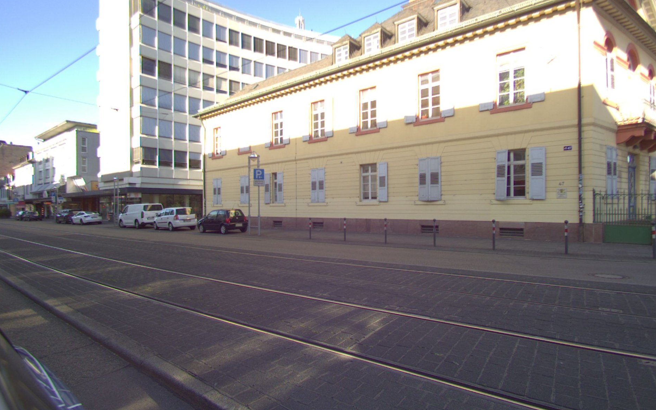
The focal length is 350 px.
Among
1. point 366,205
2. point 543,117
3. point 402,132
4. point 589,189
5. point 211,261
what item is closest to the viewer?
point 211,261

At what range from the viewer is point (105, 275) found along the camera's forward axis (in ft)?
24.8

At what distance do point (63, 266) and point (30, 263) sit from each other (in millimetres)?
1710

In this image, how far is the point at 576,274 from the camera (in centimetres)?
737

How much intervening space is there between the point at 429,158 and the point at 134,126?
3450 cm

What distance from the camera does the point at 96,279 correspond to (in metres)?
7.04

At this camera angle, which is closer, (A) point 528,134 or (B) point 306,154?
(A) point 528,134

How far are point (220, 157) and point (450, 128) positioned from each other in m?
18.0

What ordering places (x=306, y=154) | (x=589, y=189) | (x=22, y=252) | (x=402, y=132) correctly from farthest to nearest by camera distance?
(x=306, y=154) > (x=402, y=132) > (x=589, y=189) > (x=22, y=252)

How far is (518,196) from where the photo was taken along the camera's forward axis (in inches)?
572

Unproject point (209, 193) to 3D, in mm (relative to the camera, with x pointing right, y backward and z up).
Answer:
(-9662, -28162, 872)

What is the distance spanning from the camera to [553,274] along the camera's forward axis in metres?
7.43

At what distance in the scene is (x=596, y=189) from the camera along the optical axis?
1284cm

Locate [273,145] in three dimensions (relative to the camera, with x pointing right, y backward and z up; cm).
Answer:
(-370, -2367, 393)

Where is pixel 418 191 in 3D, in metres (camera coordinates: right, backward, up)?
(4.41, -17.02, 0.66)

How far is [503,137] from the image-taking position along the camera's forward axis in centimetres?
1465

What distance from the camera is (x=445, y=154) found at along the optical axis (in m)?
16.1

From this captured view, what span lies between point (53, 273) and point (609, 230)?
17.1 metres

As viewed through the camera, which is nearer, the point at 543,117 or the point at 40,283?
the point at 40,283

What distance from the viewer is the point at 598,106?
13.1 metres

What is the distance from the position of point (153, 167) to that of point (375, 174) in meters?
29.2

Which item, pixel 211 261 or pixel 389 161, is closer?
pixel 211 261

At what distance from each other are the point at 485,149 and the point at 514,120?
1.51m
